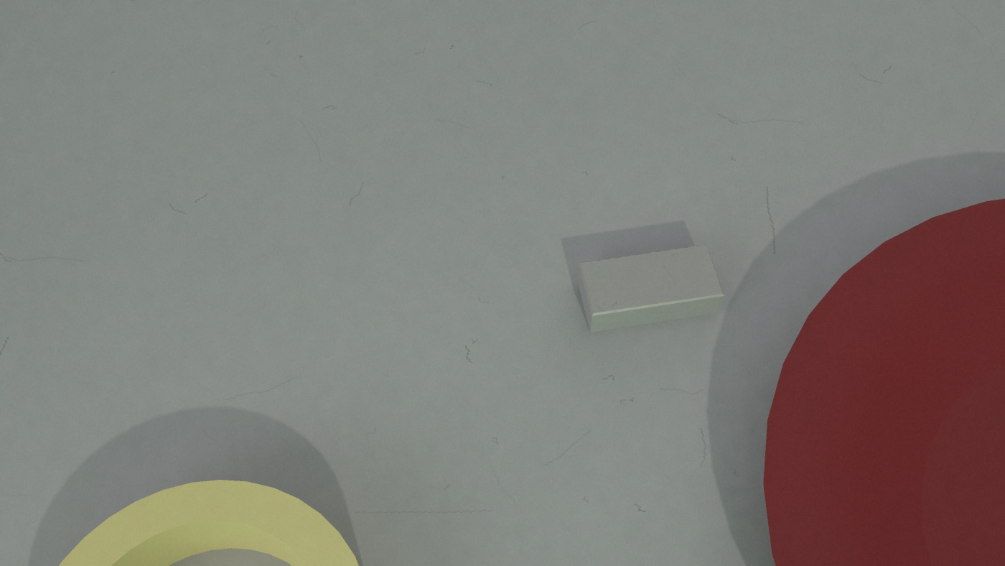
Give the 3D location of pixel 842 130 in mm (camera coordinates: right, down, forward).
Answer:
(144, -65, 455)

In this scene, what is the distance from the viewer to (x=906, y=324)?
0.383 metres

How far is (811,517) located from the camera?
0.338 m

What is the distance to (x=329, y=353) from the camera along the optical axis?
1.301 ft

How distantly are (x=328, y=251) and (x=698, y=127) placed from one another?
164mm

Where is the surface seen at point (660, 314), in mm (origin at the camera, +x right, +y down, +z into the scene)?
(59, 12, 397)

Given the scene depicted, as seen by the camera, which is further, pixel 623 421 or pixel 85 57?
pixel 85 57

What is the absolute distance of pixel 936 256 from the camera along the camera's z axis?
39.3cm

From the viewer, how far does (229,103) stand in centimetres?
46.8

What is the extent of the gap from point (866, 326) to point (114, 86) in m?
0.331

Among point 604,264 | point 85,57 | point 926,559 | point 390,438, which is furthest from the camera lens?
point 85,57

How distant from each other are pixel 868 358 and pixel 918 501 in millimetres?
51

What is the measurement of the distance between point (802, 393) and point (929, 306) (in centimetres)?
6.7

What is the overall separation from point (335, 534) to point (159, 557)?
0.199 feet

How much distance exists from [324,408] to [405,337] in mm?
40

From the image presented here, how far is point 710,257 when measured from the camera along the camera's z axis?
40.3 cm

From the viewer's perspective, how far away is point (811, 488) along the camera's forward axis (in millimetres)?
344

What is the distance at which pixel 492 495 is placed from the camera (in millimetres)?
364

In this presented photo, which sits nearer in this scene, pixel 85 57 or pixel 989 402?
pixel 989 402

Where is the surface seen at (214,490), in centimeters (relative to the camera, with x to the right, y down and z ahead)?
(-9.1, 6.6, 34.1)

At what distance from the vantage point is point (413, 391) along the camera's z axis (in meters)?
0.387

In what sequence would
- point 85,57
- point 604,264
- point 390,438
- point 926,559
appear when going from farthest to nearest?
point 85,57 → point 604,264 → point 390,438 → point 926,559

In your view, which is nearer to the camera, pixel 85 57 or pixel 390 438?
pixel 390 438
